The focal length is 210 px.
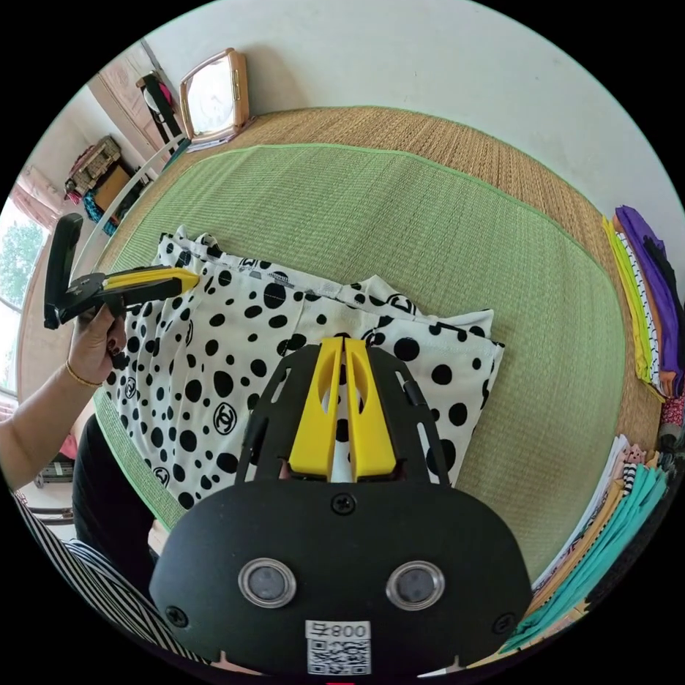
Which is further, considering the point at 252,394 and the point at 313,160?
the point at 313,160

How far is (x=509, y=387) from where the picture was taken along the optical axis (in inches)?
6.78

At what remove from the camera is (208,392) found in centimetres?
20.5

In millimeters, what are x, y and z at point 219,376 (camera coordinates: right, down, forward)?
(-139, 38, 205)

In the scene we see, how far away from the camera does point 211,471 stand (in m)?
0.182

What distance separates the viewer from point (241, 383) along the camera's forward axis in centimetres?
20.0

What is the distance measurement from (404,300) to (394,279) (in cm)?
3.6

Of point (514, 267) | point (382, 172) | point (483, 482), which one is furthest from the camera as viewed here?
point (382, 172)

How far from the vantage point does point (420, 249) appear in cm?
22.2

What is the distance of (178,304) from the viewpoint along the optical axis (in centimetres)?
24.0

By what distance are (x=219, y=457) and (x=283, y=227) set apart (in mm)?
306

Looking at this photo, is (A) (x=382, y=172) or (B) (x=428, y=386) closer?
(B) (x=428, y=386)

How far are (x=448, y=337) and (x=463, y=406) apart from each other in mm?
64

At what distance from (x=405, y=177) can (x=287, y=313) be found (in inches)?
10.99

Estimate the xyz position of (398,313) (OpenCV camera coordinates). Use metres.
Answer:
(0.053, -0.028, 0.191)

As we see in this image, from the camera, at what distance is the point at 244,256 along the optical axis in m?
0.257

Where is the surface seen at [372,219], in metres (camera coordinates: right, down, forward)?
(0.039, -0.160, 0.241)

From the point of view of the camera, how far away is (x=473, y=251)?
0.213m

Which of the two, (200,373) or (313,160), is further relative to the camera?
(313,160)

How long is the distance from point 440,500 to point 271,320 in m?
0.210

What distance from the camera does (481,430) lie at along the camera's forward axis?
0.167 m

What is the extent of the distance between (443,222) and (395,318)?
0.164 metres

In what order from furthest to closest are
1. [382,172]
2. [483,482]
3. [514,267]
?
[382,172]
[514,267]
[483,482]
